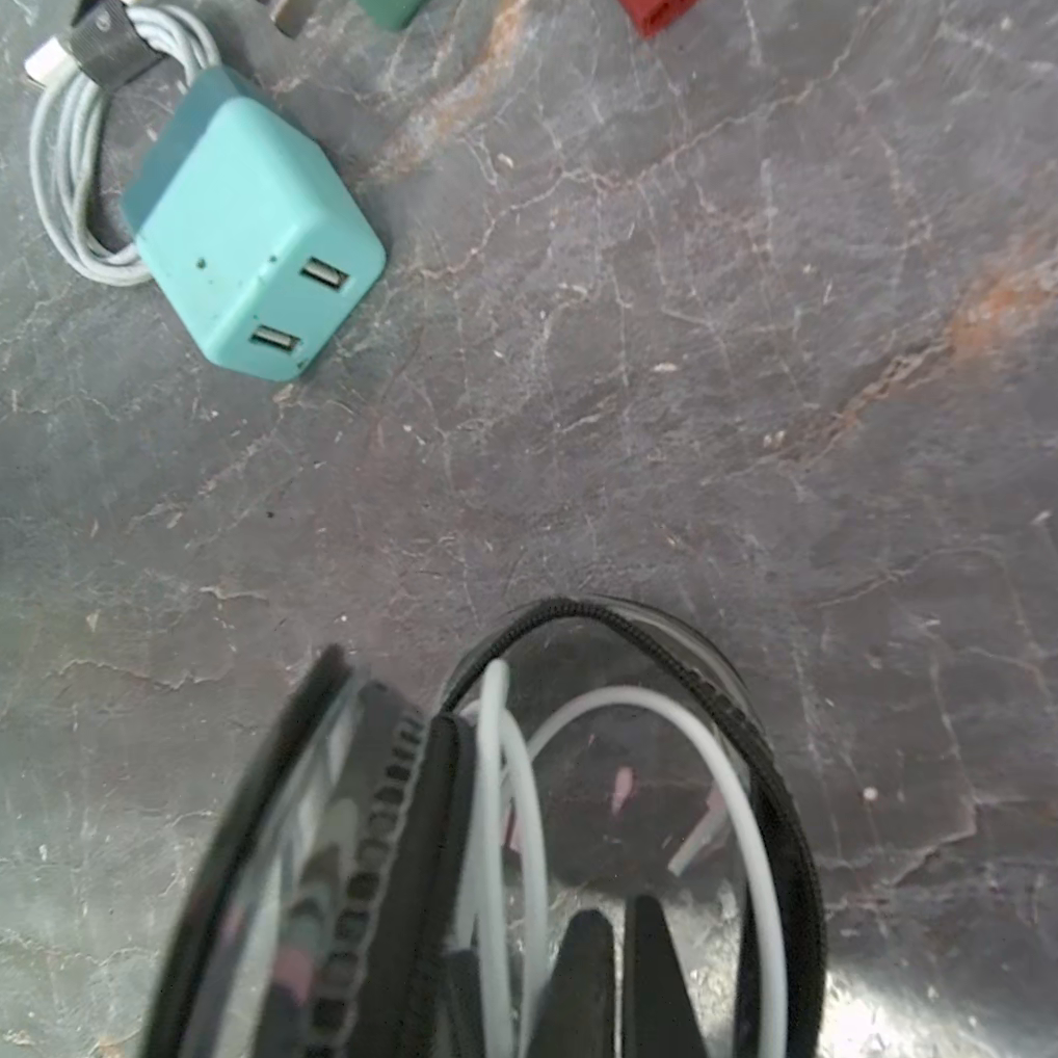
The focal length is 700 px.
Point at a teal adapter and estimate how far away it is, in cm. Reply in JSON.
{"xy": [260, 249], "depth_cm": 13.9}
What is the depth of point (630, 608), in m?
0.134
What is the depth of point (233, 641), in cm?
17.6
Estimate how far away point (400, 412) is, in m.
0.156
